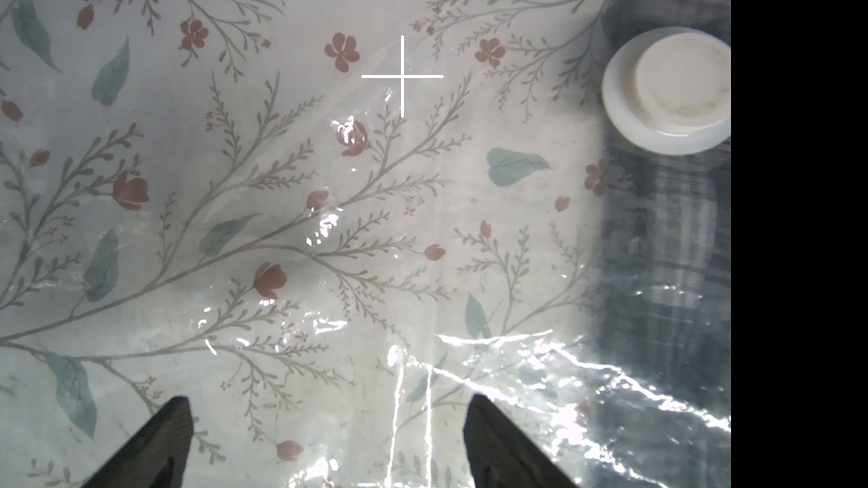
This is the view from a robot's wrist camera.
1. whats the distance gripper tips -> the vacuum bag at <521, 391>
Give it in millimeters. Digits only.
120
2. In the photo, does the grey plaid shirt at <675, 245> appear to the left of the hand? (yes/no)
No
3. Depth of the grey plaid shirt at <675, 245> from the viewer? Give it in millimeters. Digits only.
153
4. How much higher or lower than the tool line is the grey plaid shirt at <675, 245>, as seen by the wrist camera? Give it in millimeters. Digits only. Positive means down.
-10
